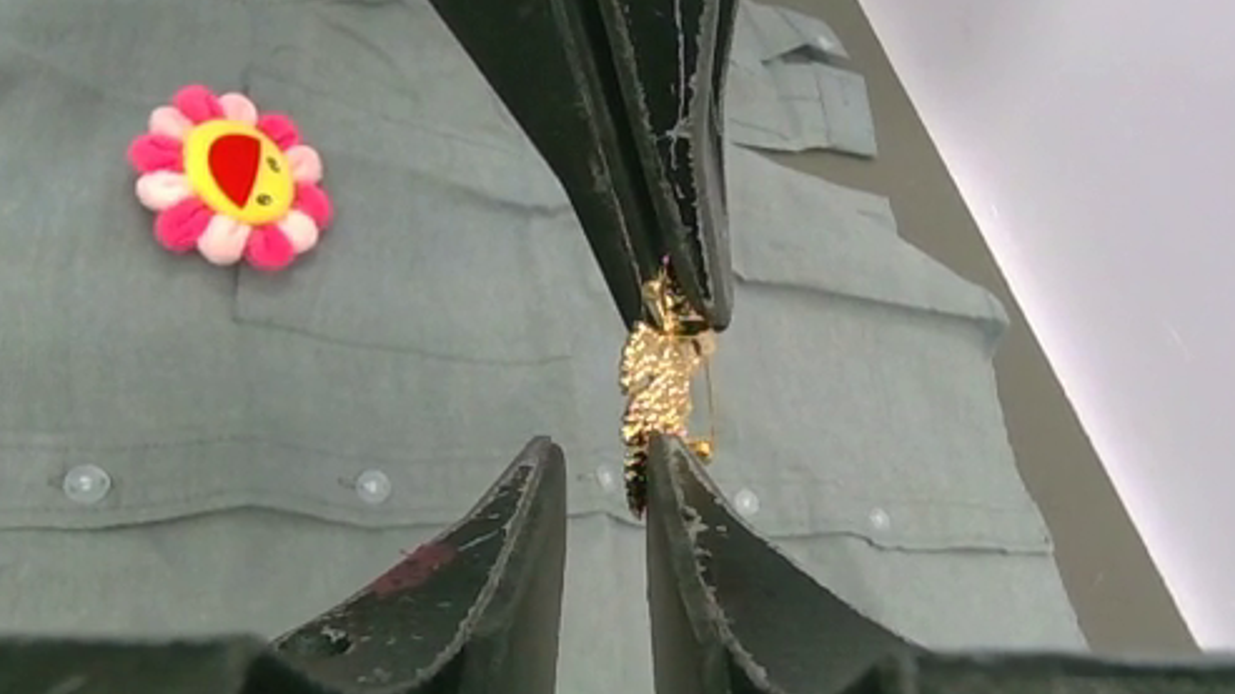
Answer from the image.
Width of the round plush flower brooch at pixel (231,176) greater than 6 inches? Answer yes or no.
Answer: No
The small gold glittery brooch at pixel (670,347) or the round plush flower brooch at pixel (231,176), which one's closer?
Answer: The small gold glittery brooch
Between the small gold glittery brooch at pixel (670,347) and the garment at pixel (108,434), how far is it? [inches]
Answer: Roughly 8 inches
